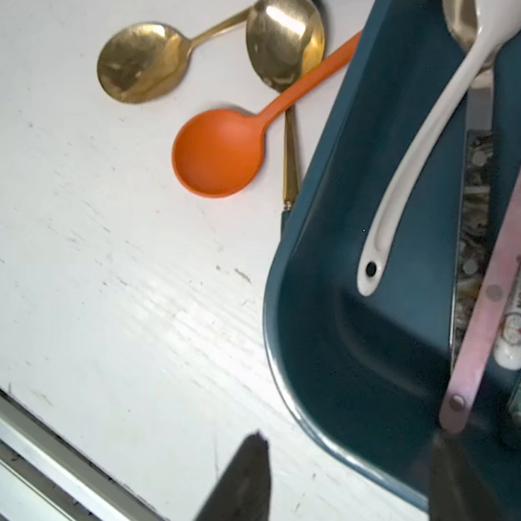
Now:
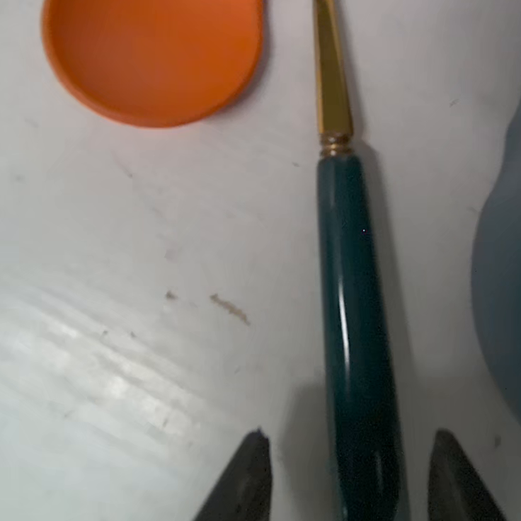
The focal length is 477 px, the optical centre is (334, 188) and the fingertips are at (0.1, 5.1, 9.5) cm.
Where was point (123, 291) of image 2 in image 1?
[199, 264]
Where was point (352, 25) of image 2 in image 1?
[303, 147]
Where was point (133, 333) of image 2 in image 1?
[201, 283]
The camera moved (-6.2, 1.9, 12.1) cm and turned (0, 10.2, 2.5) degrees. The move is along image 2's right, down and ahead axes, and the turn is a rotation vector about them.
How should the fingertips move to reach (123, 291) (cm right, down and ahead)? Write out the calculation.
Match in image 1: (199, 264)
Lens distortion: small, but non-square pixels can throw off triangulation
Estimated depth ≈ 10.7 cm
Right of the camera = (x − centre x) × depth / focal length = (123 − 334) × 10.7 / 477 = -4.7 cm
Down from the camera = (y − centre y) × depth / focal length = (291 − 188) × 10.7 / 477 = 2.3 cm
Offset = (right, down, depth) − fingertips = (-4.7, 2.3, 10.7) − (0.1, 5.1, 9.5) = (-4.8, -2.8, 1.2) cm
If I closed now, would that point be between the fingertips? no
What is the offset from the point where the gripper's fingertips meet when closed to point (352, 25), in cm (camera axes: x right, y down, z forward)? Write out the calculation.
Match in image 1: (303, 147)
Lens distortion: small
Corrected for the turn = (303, 147) rotated by (0, -10.2, -2.5) degrees = (214, 149)
Shift in x = 214 − 352 = -138 px
Pixels from centre = 214 − 334 = -120 px
Depth = (focal length × move right − pixels from centre × move ahead) / shift = (477 × (-6.2) − (-120) × 12.1) / (-138) = (-2957.4 − (-1452)) / (-138) = -1505.4 / (-138) = 10.9 cm
Right of the camera ≈ 0.4 cm
Down from the camera ≈ -3.5 cm
Offset = (right, down, depth) − fingertips = (0.4, -3.5, 10.9) − (0.1, 5.1, 9.5) = (0.3, -8.6, 1.4) cm
If I closed now, would that point be between the fingertips? no
